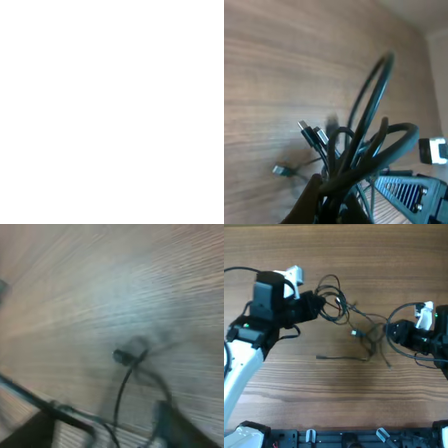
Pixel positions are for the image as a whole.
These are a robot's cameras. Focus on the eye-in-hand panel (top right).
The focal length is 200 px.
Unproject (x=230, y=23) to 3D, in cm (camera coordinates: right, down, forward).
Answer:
(-15.6, -13.0, 29.2)

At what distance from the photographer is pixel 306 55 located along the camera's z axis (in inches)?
15.17

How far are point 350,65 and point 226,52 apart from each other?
274 mm

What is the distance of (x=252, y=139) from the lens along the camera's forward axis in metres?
0.29

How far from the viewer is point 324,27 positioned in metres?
0.43

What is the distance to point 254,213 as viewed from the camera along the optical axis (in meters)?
0.27

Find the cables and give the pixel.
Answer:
(362, 146)

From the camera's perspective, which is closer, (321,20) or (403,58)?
(321,20)

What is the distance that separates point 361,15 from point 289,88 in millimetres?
334

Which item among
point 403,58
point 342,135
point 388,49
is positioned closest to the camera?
point 342,135

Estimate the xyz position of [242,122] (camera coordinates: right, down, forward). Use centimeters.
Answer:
(-13.3, 1.4, 28.1)

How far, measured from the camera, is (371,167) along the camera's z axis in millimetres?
87

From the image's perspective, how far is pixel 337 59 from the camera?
0.45 metres

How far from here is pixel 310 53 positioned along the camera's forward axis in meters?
0.39

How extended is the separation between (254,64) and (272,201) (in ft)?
0.68

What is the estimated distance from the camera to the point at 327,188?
76mm

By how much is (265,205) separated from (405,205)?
19.2cm

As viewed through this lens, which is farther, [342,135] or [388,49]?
[388,49]
